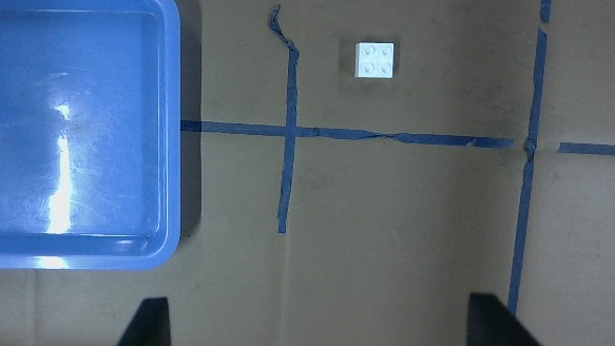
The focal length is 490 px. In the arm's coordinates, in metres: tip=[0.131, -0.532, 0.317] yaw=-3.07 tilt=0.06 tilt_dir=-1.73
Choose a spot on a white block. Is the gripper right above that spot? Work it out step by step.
White block: pixel (375, 58)
Spot straight below the gripper: (289, 176)
Offset right in the image ≈ 0.080 m
Offset up in the image ≈ 0.112 m
Image right, in the arm's axes = (cos(yaw), sin(yaw)) = (cos(-3.07), sin(-3.07)) = (-0.997, -0.072)
Image up, in the arm's axes = (-sin(yaw), cos(yaw)) = (0.072, -0.997)
Move = offset right × image right + offset up × image up = 0.080 × (-0.997, -0.072) + 0.112 × (0.072, -0.997) = (-0.072, -0.117) m
Target = tip + move = (0.131, -0.532) + (-0.072, -0.117) = (0.059, -0.649) m
Length of the move = √((-0.072)² + (-0.117)²) = 0.137 m
Lined up (within 0.02 m)? 0.137 ≥ 0.02, so no
